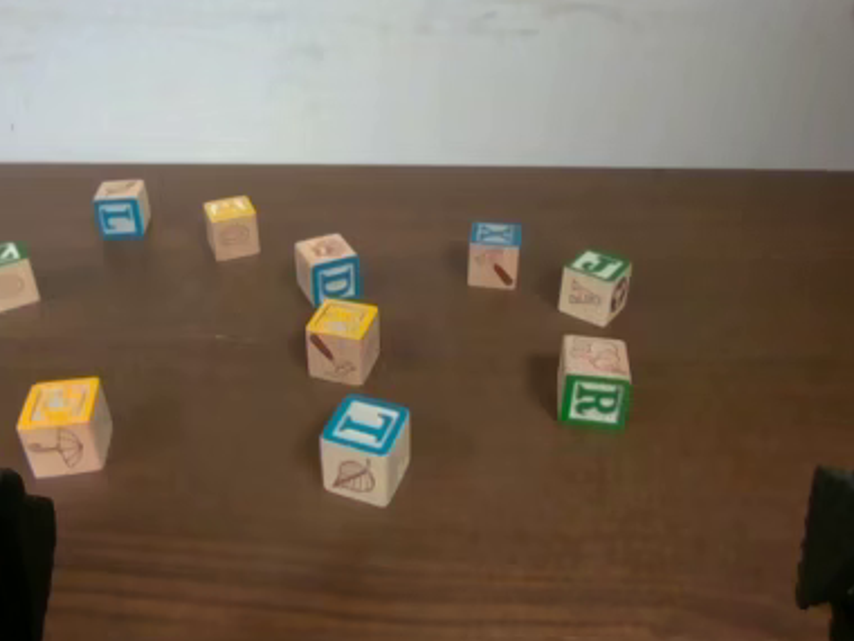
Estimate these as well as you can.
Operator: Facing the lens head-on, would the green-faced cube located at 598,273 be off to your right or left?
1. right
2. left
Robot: 2
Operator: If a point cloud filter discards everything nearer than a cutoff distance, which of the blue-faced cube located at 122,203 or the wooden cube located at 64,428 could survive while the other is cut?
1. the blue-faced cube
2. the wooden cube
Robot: 1
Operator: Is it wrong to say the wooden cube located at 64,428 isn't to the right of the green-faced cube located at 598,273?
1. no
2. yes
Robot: 1
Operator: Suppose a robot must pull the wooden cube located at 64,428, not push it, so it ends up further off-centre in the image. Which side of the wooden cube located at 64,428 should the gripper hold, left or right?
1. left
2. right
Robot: 1
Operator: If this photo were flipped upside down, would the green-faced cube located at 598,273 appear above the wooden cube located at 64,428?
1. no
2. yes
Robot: 1
